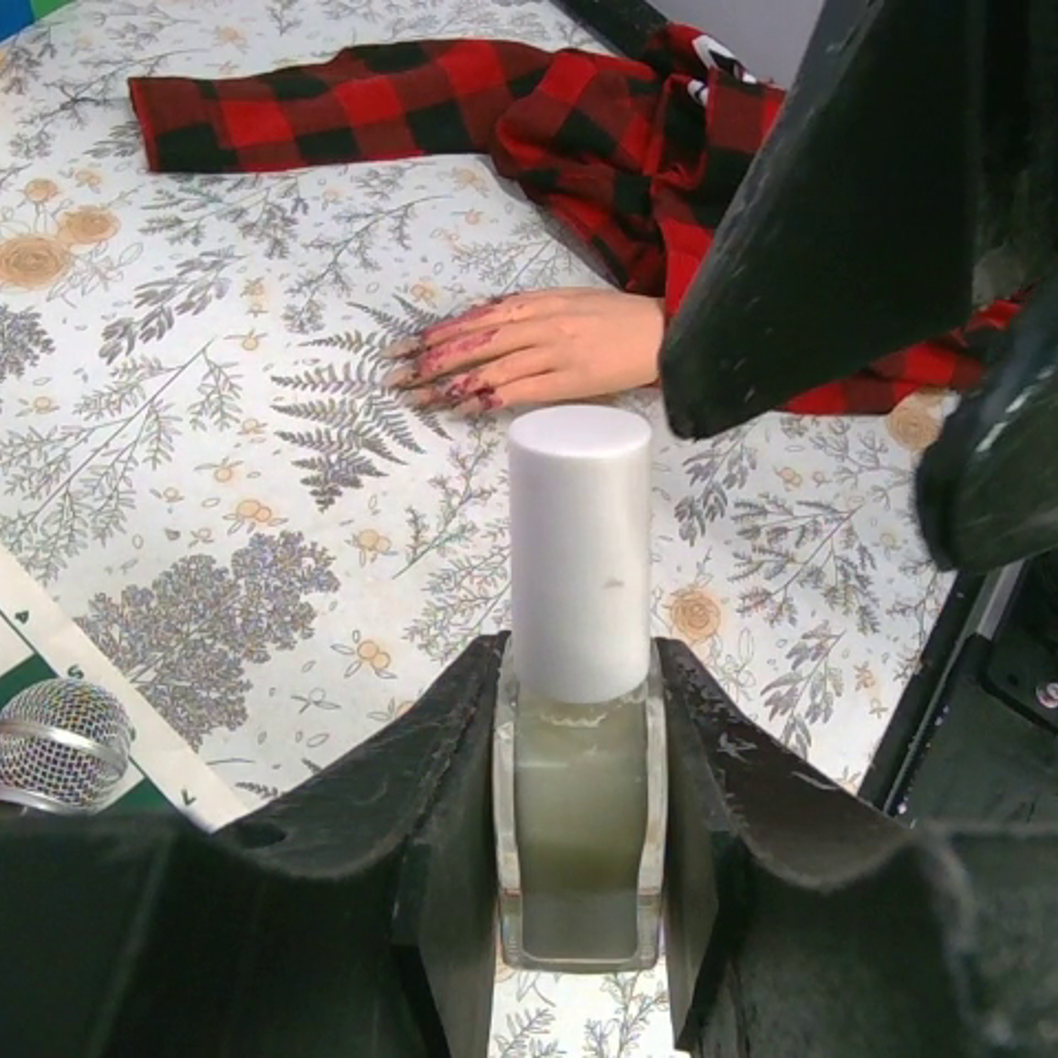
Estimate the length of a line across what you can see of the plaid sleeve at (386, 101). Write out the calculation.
Physical size ~ 25.5 cm
Edge pixels: (139, 125), (534, 88)
Apparent size = sqrt((534 - 139)**2 + (125 - 88)**2) = 397 px
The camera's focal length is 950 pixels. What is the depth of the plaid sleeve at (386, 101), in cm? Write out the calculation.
Distance = focal length * physical size / apparent size = 950 * 25.5 / 397 = 61.0 cm
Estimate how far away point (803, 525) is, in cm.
54.7
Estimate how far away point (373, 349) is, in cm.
53.9
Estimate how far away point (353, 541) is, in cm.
47.2
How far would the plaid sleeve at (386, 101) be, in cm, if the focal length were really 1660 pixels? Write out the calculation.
Distance = focal length * physical size / apparent size = 1660 * 25.5 / 397 = 106.6 cm
